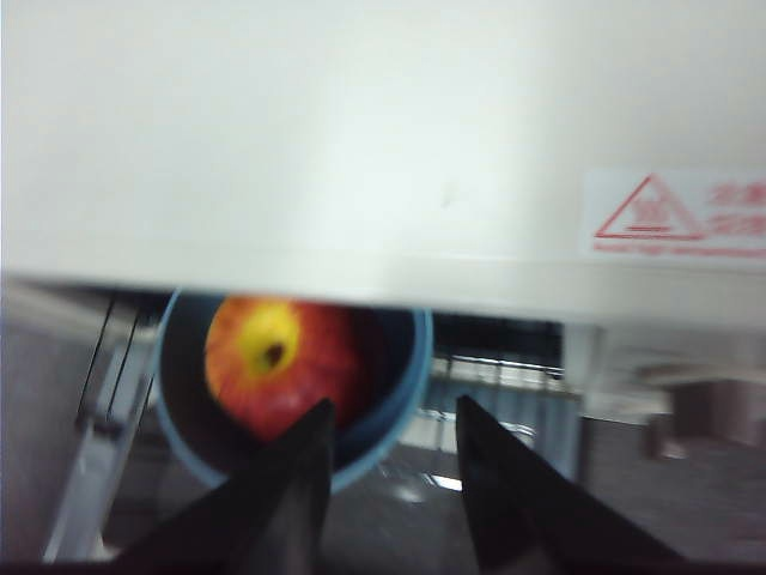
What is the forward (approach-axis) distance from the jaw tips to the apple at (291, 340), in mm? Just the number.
86

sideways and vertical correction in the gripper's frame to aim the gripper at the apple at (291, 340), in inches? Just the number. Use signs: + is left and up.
[1.6, -1.0]

